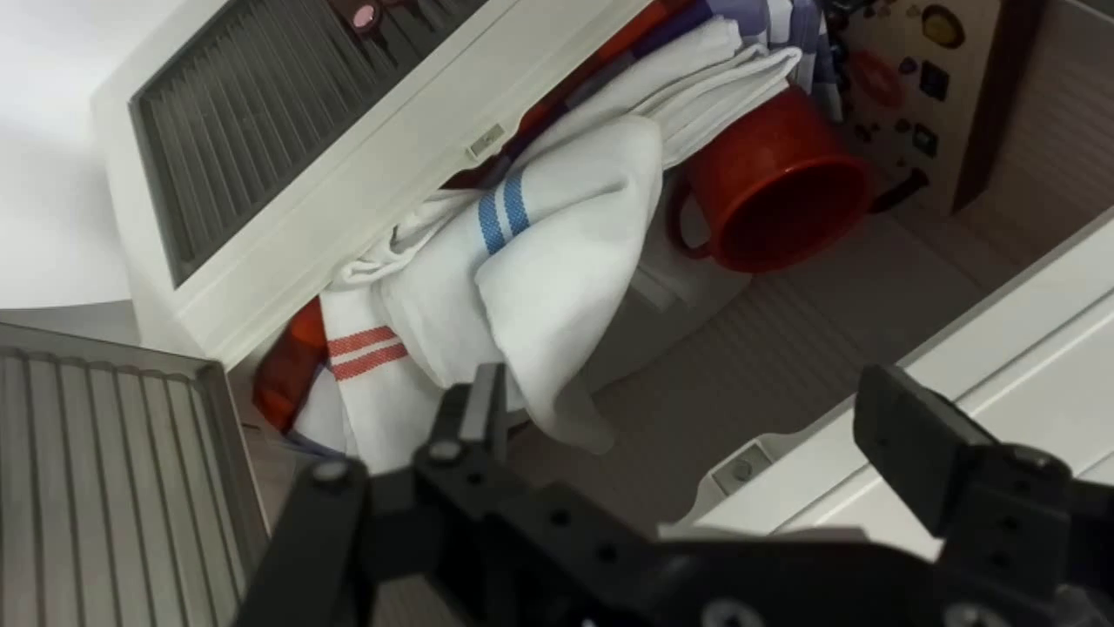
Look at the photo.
What does the red mug measure across? Answer in a sentence.
To fit around the red mug, the fingers should spread 103 millimeters.
Find the distance between the red mug and the camera. Answer in a sentence.
By my estimate, the red mug is 366 millimeters from the camera.
